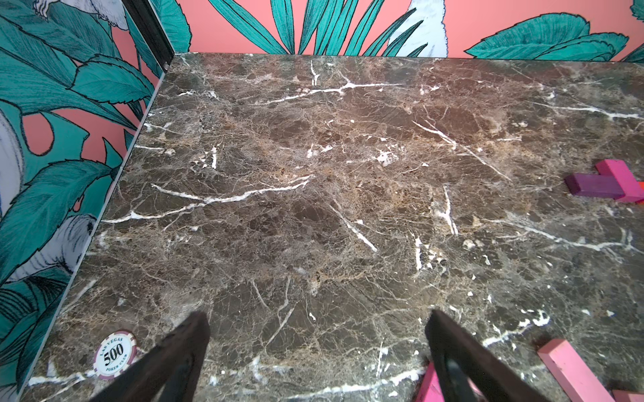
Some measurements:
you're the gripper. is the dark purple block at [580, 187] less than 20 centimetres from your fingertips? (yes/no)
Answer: no
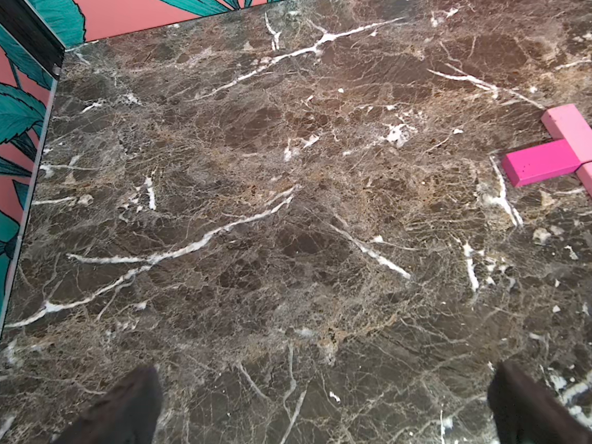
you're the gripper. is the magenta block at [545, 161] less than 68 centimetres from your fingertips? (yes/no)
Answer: yes
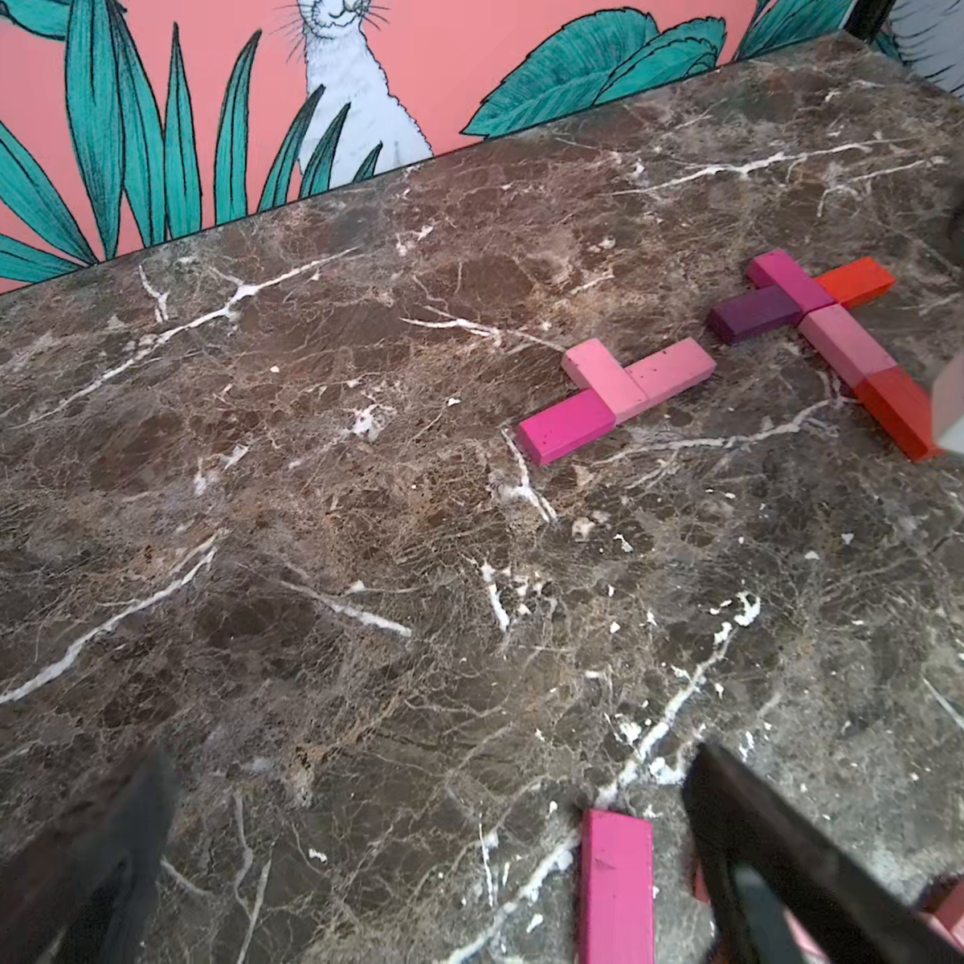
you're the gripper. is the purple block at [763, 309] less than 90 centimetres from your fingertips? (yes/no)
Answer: yes
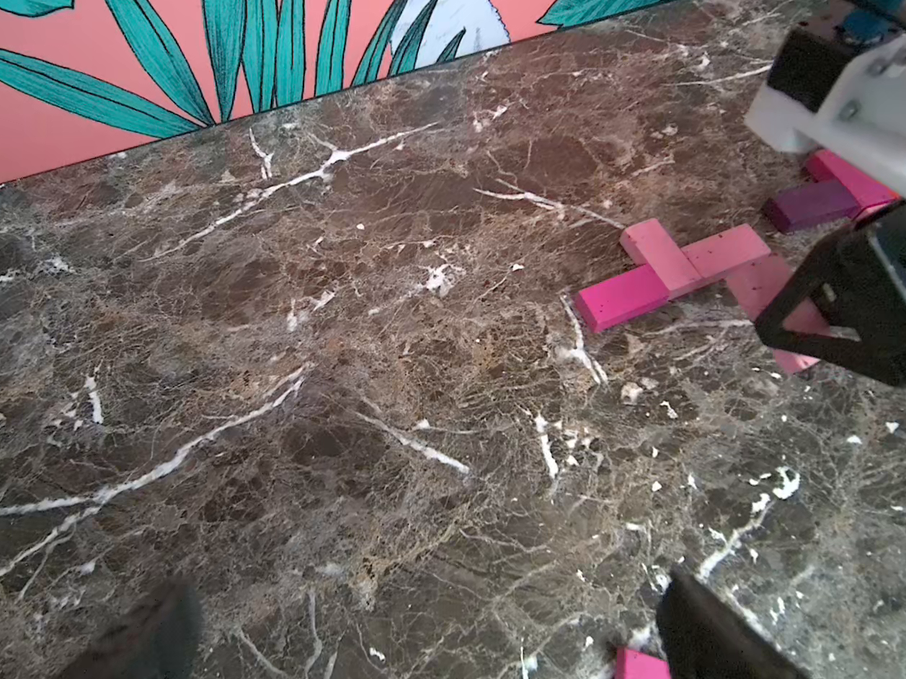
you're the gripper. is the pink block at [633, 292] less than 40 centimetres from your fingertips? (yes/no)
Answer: yes
